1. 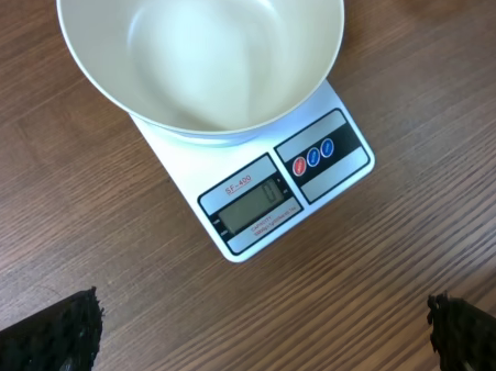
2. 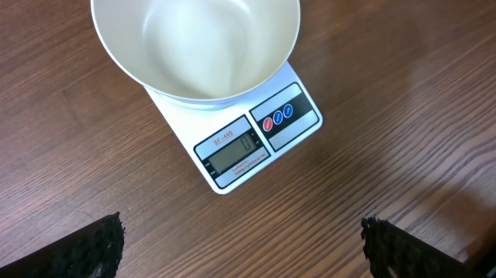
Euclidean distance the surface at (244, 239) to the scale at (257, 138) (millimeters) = 115
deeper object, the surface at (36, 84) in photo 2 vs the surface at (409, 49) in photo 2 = surface at (409, 49) in photo 2
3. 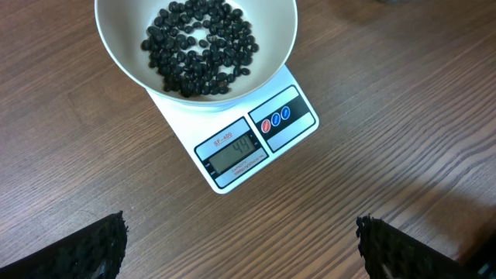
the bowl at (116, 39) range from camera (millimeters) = 215
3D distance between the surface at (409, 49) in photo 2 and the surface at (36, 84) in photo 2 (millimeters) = 463
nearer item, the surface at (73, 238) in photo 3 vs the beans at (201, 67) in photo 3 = surface at (73, 238) in photo 3
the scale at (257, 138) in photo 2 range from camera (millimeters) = 289
